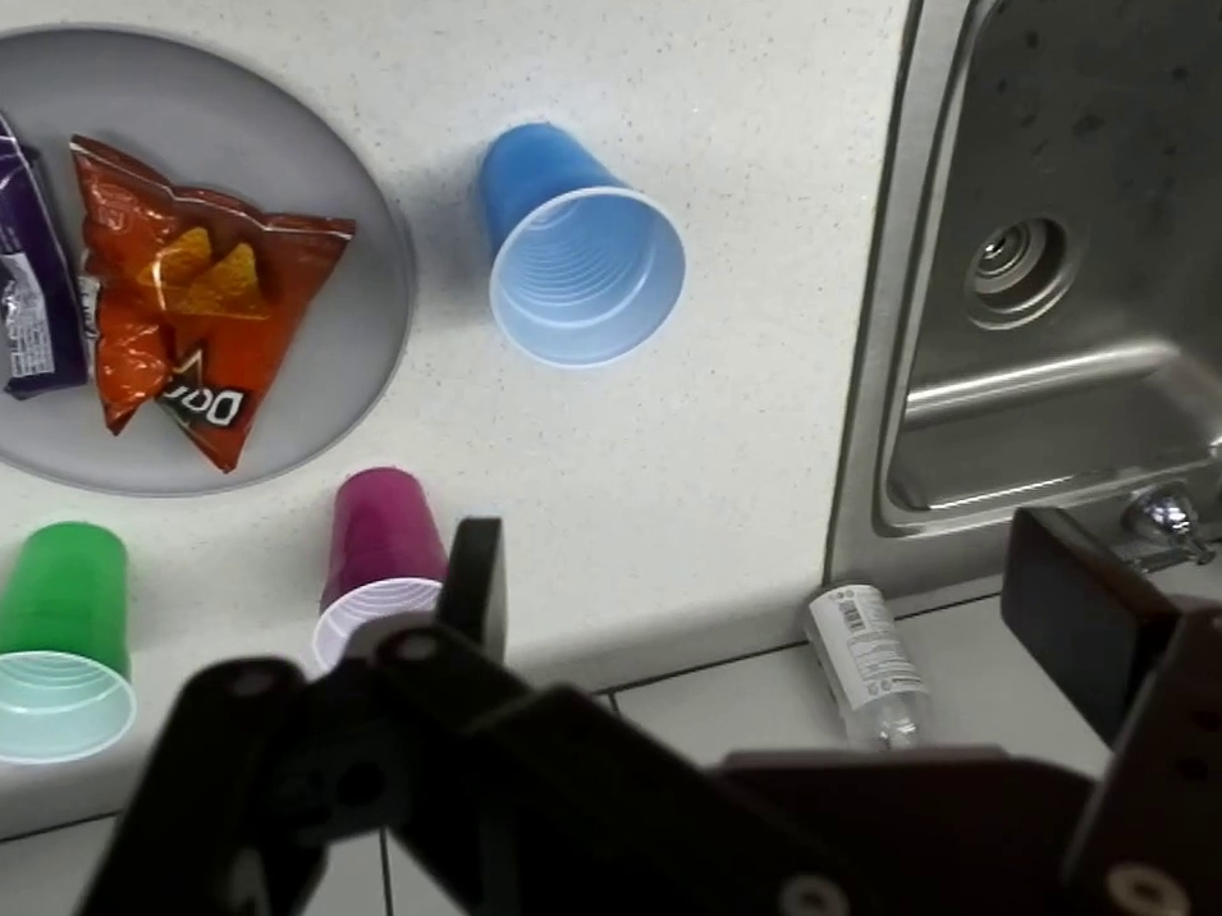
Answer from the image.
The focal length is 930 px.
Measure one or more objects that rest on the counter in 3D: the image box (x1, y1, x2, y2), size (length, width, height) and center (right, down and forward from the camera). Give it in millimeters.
1. blue plastic cup: [479, 124, 686, 368], [93, 87, 119], [-25, -111, 458] mm

